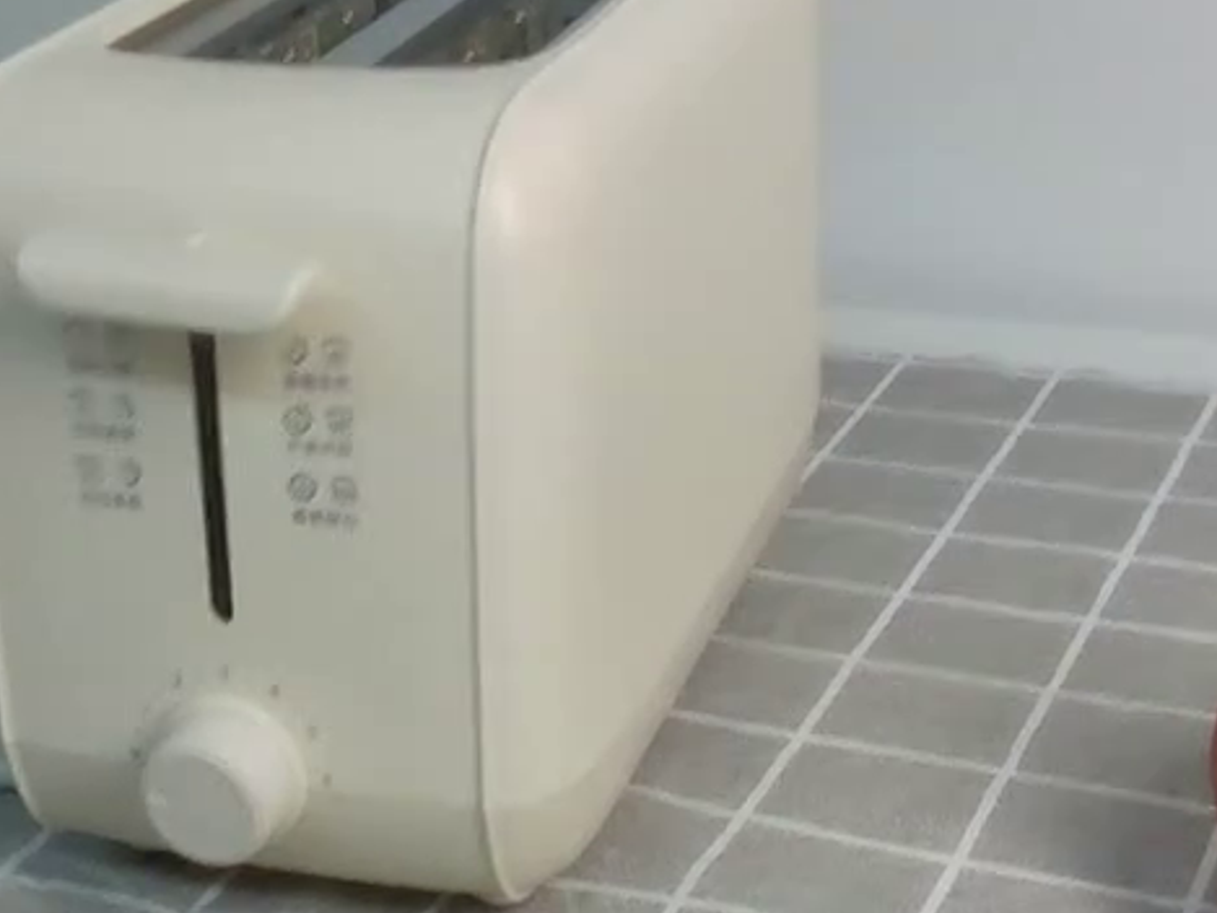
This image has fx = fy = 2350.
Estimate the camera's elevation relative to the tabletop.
10.7 inches
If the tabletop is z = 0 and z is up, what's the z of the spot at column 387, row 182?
6.2 inches
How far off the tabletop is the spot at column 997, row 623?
0.0 inches
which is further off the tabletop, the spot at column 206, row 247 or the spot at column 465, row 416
The spot at column 206, row 247
